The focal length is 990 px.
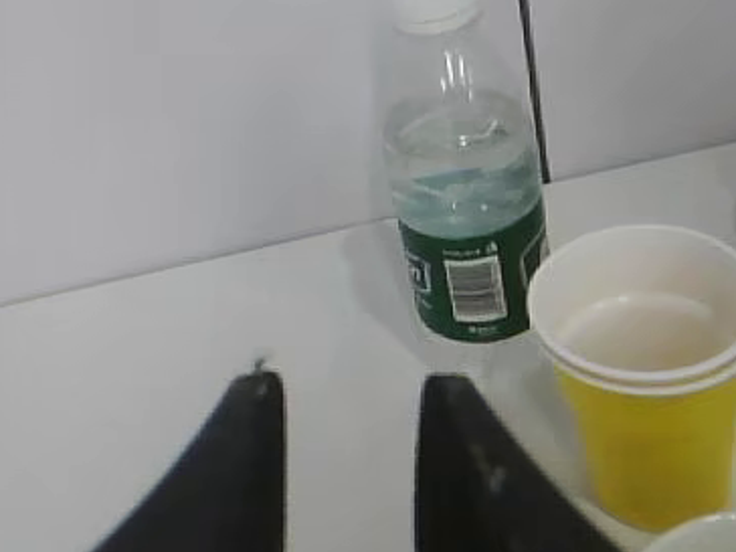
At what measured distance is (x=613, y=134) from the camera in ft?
1.686

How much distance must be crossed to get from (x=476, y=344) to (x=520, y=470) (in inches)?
12.21

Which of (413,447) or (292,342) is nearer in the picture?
(413,447)

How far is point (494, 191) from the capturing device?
368 millimetres

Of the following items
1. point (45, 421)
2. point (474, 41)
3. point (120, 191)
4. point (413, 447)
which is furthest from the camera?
point (120, 191)

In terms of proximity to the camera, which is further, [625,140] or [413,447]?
[625,140]

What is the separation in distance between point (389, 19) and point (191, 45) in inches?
3.70

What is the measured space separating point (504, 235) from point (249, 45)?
164mm

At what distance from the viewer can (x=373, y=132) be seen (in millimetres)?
494

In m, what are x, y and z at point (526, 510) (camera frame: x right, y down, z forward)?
(0.014, 0.020, 0.089)

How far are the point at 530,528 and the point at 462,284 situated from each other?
301 mm

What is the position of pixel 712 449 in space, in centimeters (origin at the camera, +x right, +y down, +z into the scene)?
(10.8, 5.4, 32.5)

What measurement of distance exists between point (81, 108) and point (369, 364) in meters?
0.184

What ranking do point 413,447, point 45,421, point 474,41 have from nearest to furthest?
point 474,41, point 413,447, point 45,421

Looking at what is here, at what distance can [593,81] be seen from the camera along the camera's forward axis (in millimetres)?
494

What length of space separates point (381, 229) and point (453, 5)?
197mm

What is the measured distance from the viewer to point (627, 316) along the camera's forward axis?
0.356 meters

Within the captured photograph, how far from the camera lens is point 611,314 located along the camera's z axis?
1.168 feet

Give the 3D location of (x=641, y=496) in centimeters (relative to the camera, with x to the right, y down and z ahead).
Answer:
(9.0, 7.2, 34.1)

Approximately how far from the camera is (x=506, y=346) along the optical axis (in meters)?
0.405

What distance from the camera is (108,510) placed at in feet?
1.326

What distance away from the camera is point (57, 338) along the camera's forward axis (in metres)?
0.496

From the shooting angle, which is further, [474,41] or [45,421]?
[45,421]
